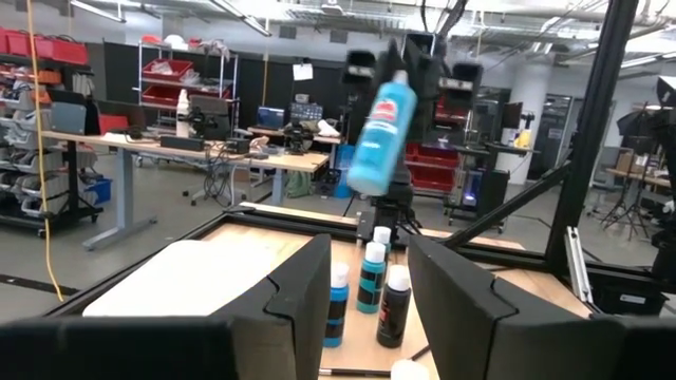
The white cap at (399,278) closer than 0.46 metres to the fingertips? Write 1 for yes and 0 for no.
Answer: 1
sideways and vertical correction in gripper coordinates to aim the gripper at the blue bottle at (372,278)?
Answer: It's 3.3 centimetres to the right and 22.1 centimetres down in the gripper's frame.
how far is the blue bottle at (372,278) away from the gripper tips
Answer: About 38.6 centimetres from the blue bottle at (372,278).
